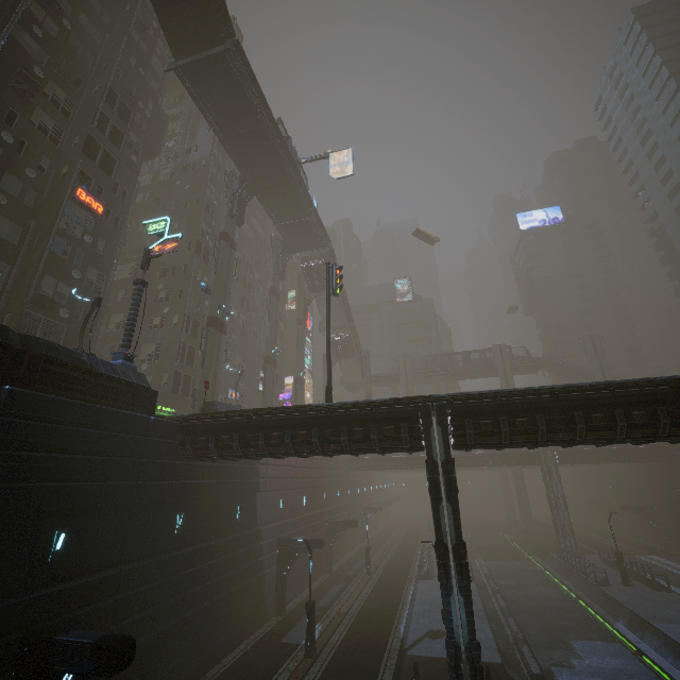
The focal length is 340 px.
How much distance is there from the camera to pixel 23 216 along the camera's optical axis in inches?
867

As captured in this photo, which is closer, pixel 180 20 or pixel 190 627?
pixel 190 627

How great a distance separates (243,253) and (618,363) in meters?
73.0

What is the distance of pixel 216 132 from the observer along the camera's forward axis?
3147 cm

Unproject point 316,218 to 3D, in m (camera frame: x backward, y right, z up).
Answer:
(-42.03, -2.96, 15.04)

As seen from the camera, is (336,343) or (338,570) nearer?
(338,570)

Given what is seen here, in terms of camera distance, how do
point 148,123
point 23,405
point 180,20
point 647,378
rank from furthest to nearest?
point 148,123
point 180,20
point 647,378
point 23,405

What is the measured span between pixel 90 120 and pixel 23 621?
31.1 m

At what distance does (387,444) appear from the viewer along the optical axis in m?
14.9

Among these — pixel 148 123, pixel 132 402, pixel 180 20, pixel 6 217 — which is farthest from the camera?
pixel 148 123

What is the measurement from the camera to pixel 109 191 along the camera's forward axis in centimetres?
2689

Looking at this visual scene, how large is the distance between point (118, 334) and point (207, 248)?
13257 mm

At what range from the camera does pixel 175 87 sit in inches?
1909

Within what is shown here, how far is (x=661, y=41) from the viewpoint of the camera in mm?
53781

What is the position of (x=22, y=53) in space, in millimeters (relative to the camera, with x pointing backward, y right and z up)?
(-21703, -20245, 18278)

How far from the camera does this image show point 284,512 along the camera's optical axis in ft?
92.8

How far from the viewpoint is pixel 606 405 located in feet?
42.4

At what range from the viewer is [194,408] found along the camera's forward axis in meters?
27.3

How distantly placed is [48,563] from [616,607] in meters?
36.2

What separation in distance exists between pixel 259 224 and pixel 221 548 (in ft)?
161

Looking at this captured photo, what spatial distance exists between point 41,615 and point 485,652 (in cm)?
2095

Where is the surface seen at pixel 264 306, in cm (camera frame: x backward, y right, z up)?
(-5475, -1223, 539)

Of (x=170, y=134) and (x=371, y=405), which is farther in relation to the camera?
(x=170, y=134)
